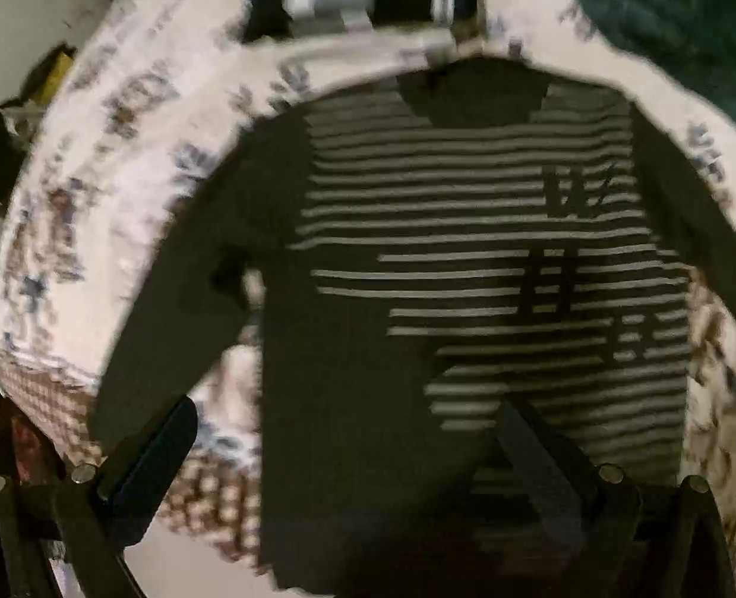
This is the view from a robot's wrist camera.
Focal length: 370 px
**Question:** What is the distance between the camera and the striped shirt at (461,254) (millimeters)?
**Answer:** 339

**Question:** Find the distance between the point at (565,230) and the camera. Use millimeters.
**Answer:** 315

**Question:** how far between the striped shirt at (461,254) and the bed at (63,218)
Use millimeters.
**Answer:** 682

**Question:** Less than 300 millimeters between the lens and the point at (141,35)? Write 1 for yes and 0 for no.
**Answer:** 0

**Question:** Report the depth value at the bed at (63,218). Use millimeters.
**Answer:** 491

